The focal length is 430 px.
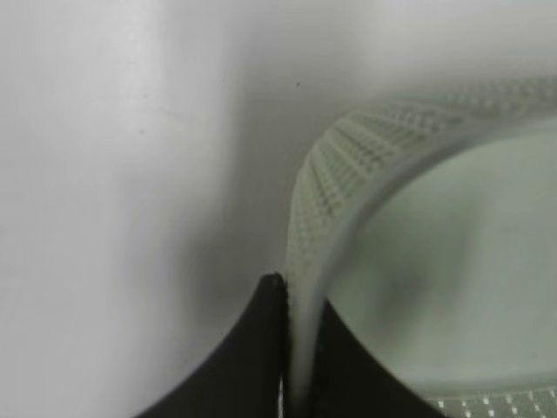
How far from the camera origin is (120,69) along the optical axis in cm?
20.1

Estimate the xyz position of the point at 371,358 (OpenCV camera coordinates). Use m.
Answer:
(0.017, 0.030, 0.079)

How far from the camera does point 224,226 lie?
0.242 metres

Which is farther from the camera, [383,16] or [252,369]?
[383,16]

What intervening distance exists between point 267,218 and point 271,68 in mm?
82

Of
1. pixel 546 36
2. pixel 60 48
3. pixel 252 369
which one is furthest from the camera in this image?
pixel 546 36

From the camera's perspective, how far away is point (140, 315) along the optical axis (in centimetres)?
25.2

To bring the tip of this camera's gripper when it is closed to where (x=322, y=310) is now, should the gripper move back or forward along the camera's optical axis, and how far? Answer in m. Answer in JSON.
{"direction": "back", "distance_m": 0.024}

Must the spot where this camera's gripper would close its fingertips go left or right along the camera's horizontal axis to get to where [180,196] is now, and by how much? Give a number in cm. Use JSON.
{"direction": "left", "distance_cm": 5.5}

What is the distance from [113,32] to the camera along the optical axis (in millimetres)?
194

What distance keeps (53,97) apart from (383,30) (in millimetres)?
165

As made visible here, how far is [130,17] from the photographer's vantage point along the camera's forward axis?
0.636ft

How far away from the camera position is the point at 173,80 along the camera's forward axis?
20.8cm

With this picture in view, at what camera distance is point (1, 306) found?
22.9cm

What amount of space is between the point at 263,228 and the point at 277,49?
0.322 ft

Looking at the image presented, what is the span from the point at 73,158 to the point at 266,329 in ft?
0.533

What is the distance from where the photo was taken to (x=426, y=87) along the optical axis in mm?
235

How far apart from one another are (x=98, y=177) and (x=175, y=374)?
0.138 m

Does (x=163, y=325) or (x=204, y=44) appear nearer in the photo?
(x=204, y=44)

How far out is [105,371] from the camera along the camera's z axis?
0.260m

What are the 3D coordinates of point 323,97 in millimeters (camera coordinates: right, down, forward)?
(24, -52, 229)

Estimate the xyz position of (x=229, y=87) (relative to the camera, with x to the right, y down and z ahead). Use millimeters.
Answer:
(-25, -54, 216)

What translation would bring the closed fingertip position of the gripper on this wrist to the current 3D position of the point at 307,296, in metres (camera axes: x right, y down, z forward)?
(0.005, -0.007, -0.017)

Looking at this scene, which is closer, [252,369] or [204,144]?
[252,369]

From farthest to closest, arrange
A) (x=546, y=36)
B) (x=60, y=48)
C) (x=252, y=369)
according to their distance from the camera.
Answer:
(x=546, y=36), (x=60, y=48), (x=252, y=369)

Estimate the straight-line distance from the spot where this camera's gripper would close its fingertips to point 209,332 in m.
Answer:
0.162

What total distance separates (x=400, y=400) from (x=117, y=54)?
0.188m
